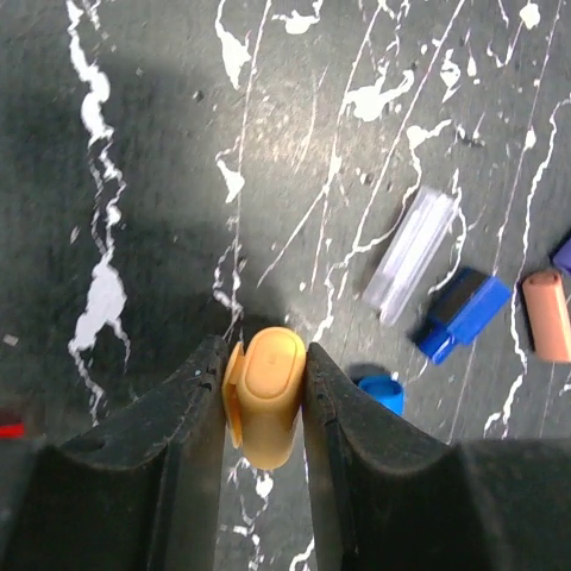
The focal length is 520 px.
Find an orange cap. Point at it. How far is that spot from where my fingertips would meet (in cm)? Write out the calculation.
Where the fingertips would meet: at (263, 351), depth ≈ 14.9 cm
Orange cap: at (270, 405), depth ≈ 11.8 cm
Forward = object depth - fingertip depth = 11.8 - 14.9 = -3.1 cm
Right of the fingertips ≈ 0.2 cm
Down from the fingertips ≈ 0.9 cm
Straight-line distance = √(forward² + right² + down²) = √((-3.1)² + 0.2² + 0.9²) = 3.2 cm
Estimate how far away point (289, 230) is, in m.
0.156
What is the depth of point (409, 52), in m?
0.149
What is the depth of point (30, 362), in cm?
15.2
